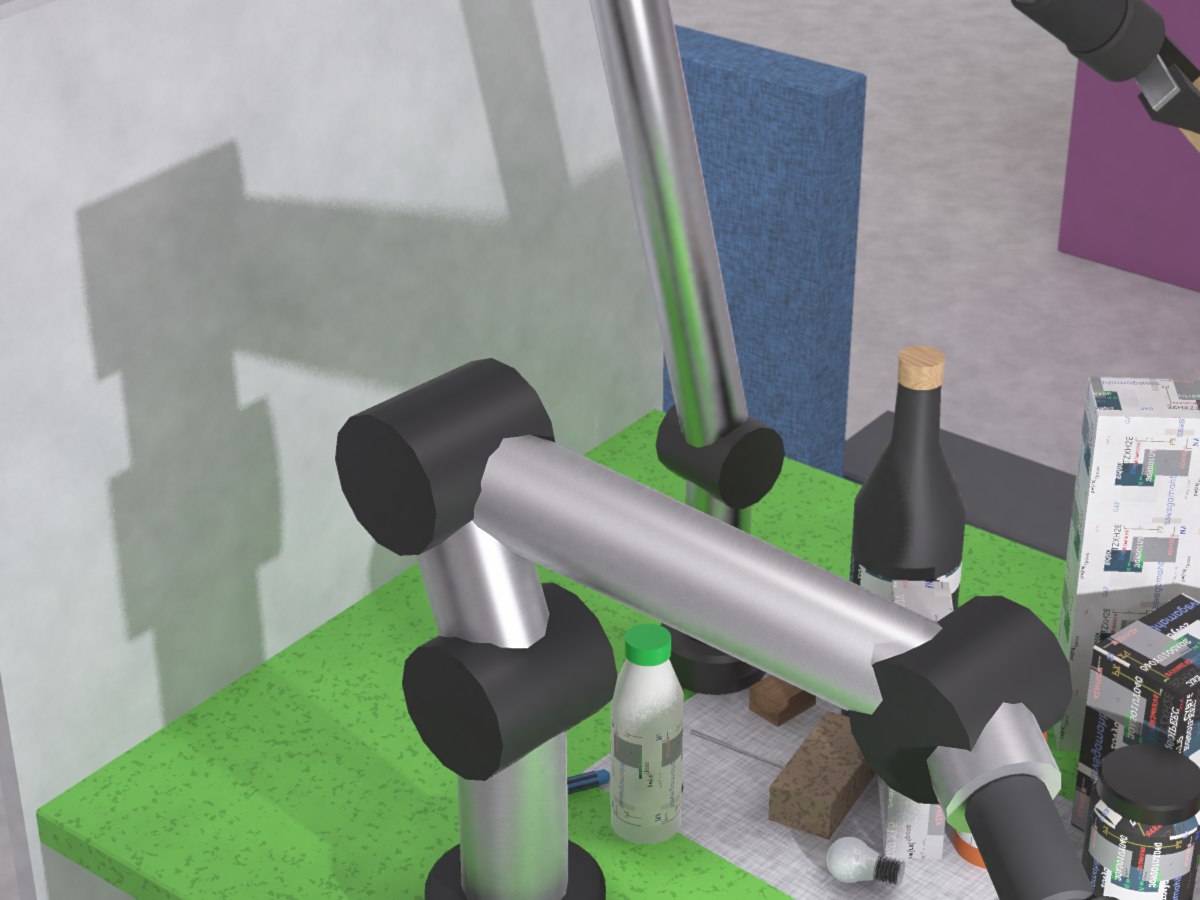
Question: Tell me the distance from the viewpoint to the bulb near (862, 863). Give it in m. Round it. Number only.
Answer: 1.5

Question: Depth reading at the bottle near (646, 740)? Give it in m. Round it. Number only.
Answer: 1.5

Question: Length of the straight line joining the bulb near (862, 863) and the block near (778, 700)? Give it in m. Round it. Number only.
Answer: 0.2

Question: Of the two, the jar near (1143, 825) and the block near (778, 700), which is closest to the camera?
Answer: jar

